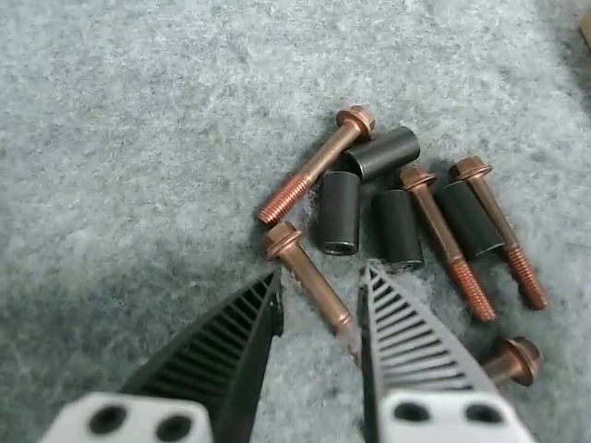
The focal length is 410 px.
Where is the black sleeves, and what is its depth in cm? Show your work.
Position in the image: (339, 212)
Edges: (335, 255), (338, 171)
Apparent span = sqrt((338 - 335)^2 + (255 - 171)^2) = 84 px
True span: about 3.6 cm
Distance from the camera = focal length * true span / apparent span = 410 * 3.6 / 84 = 17.6 cm
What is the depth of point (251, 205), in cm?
18.2
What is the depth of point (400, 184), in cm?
18.8
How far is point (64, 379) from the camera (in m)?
0.146
